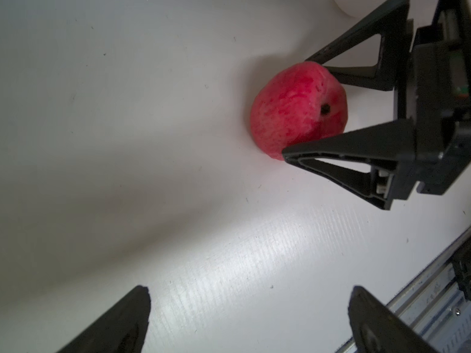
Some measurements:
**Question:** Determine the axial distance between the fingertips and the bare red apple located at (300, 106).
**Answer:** About 95 mm.

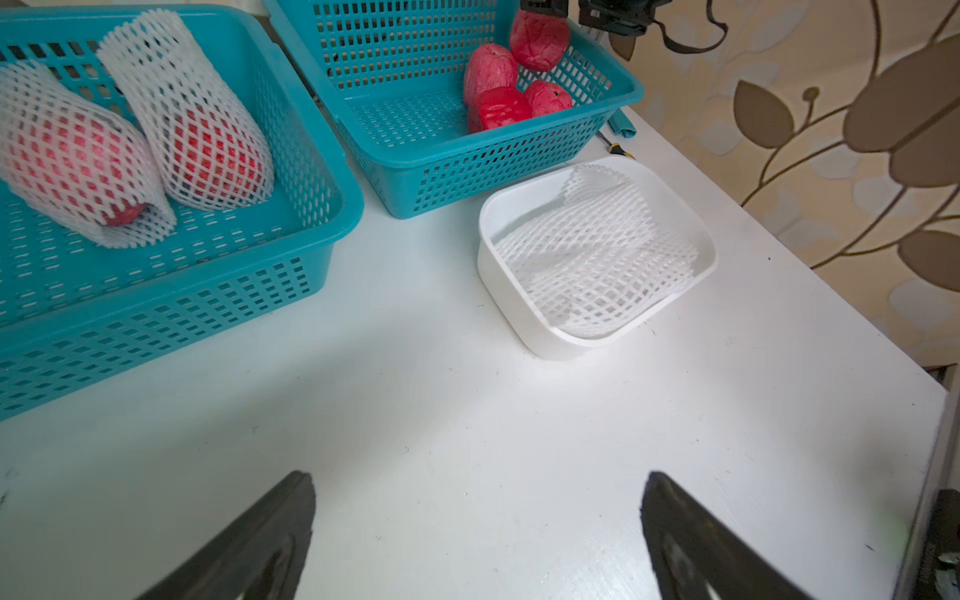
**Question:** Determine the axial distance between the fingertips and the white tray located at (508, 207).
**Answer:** About 265 mm.

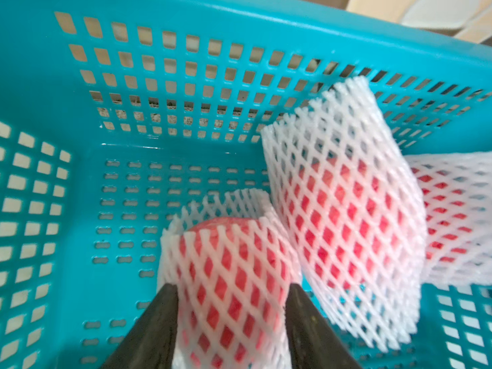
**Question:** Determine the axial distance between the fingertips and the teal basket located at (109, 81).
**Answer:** About 67 mm.

